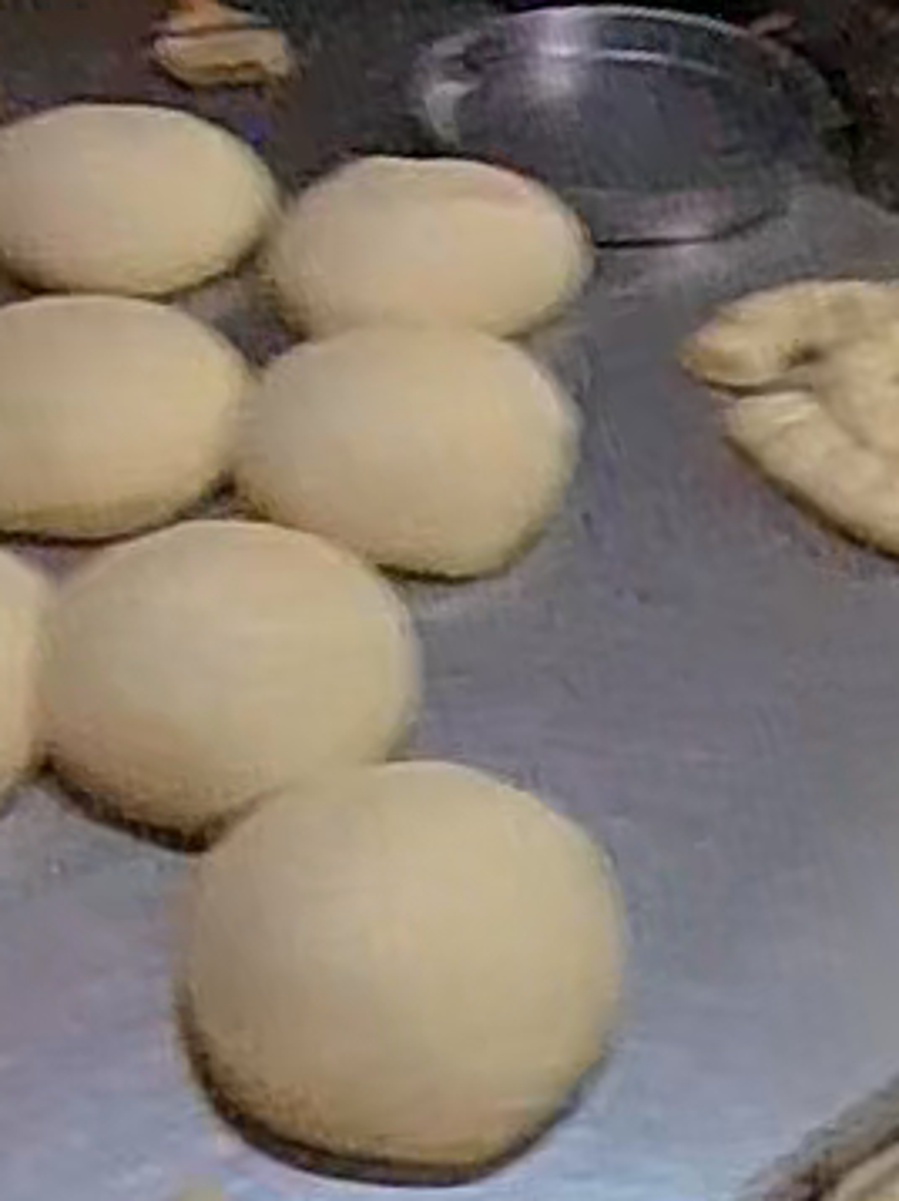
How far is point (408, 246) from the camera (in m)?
1.444
